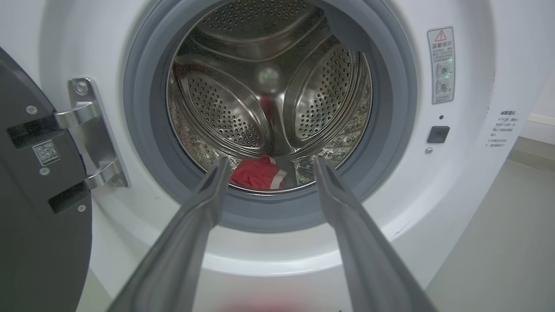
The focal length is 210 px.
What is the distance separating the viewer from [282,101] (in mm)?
619

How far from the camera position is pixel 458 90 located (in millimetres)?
234

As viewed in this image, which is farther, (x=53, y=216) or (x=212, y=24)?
(x=212, y=24)

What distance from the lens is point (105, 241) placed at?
0.31 m

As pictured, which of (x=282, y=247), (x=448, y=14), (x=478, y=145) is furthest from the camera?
(x=282, y=247)

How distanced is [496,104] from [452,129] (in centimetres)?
4.9

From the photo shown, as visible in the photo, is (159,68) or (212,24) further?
(212,24)

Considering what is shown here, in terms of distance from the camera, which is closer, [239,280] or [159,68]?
[159,68]

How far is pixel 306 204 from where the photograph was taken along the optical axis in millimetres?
346

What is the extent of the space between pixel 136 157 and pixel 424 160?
374 mm

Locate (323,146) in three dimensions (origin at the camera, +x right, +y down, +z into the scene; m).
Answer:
(0.146, -0.013, 0.657)

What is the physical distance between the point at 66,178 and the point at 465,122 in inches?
17.58

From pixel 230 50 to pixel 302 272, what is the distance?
1.734 feet

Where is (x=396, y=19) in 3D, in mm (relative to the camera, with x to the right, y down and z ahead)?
(116, -127, 201)

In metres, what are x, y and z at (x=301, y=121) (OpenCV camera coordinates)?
(0.078, -0.091, 0.656)

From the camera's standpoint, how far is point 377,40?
8.19 inches

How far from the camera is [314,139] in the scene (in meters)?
0.68

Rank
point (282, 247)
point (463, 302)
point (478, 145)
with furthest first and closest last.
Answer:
point (463, 302) → point (282, 247) → point (478, 145)

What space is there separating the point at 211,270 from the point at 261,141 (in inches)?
16.27

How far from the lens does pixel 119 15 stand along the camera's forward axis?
0.20 m

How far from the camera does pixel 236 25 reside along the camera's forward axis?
52.1cm

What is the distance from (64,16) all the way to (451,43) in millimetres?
381

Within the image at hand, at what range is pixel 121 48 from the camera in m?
0.21
